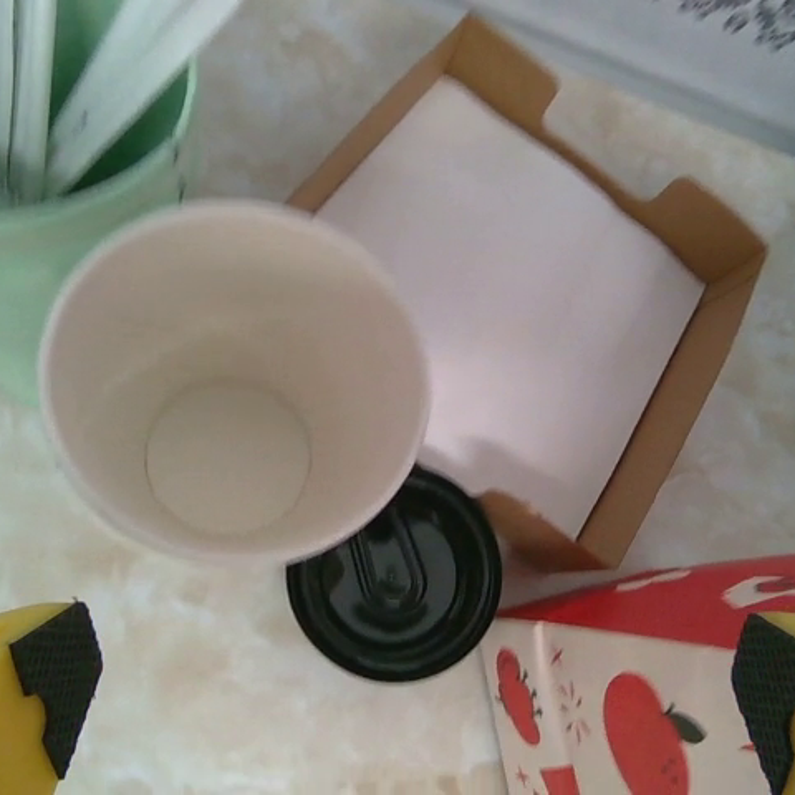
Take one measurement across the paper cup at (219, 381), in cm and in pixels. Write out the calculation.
True size ~ 8.6 cm
Edge pixels: (42, 381), (426, 381)
Size in pixels = 426 - 42 = 384 px
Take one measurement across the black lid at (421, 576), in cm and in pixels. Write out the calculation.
True size ~ 8.6 cm
Edge pixels: (323, 653), (487, 525)
Size in pixels = sqrt((487 - 323)**2 + (653 - 525)**2) = 208 px
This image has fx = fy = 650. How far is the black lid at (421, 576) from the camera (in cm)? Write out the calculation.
Depth = focal length * true size / size in pixels = 650 * 8.6 / 208 = 26.9 cm
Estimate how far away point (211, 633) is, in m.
0.275
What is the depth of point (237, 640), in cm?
27.7
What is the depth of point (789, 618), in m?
0.087
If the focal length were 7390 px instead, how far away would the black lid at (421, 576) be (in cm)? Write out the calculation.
Depth = focal length * true size / size in pixels = 7390 * 8.6 / 208 = 305.5 cm
